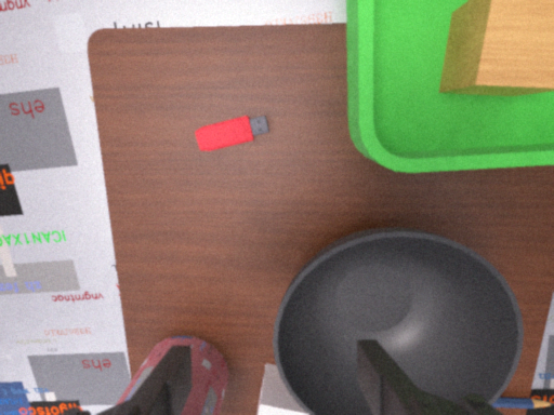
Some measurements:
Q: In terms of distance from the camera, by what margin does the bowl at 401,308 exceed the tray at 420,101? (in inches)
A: 1.5
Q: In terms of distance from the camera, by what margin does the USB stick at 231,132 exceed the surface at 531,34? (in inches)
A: 2.6
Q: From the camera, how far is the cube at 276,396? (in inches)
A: 10.0
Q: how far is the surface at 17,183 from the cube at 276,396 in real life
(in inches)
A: 10.5
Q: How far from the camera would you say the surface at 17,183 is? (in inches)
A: 10.4
